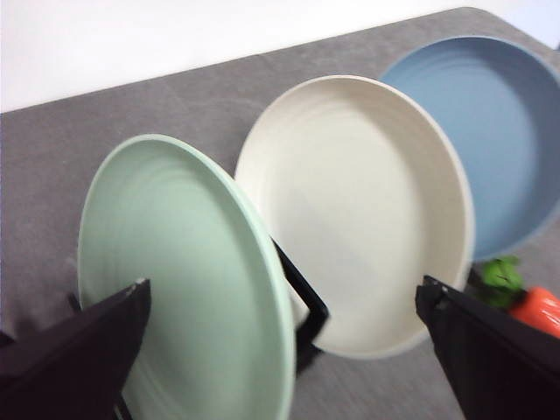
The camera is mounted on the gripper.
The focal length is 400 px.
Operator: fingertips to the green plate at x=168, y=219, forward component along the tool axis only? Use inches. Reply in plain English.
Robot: Approx. 4.5 inches.
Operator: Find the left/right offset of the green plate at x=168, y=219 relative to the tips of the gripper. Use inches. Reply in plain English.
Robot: 2.9 inches left or so.
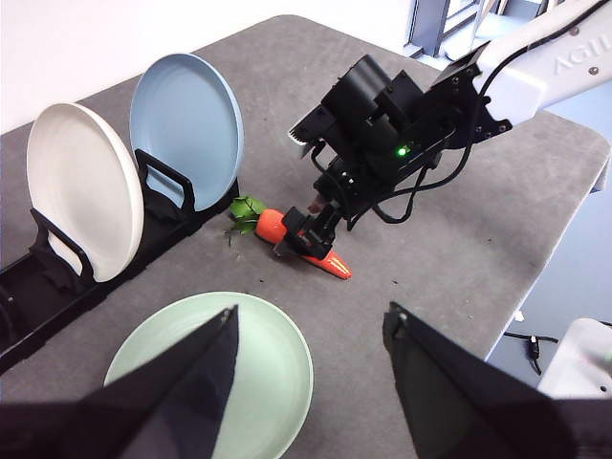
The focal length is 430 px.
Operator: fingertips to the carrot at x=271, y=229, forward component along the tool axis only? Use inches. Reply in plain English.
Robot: Approx. 15.9 inches.
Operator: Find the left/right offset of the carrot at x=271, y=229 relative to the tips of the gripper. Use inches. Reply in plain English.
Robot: 2.1 inches left or so.
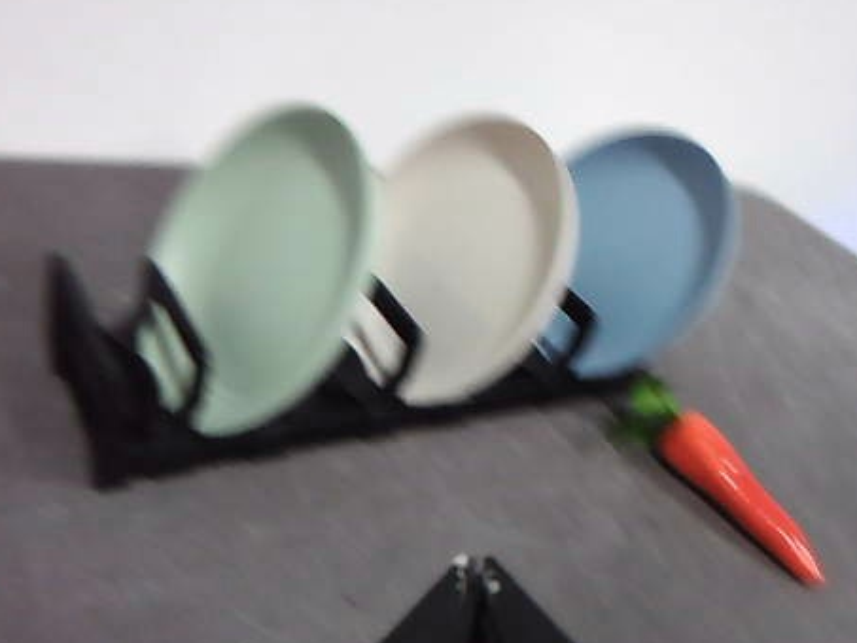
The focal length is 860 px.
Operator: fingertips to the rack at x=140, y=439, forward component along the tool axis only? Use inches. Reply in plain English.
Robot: Approx. 12.4 inches.
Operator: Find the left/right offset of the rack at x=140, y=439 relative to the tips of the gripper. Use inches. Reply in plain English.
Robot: 7.1 inches left or so.
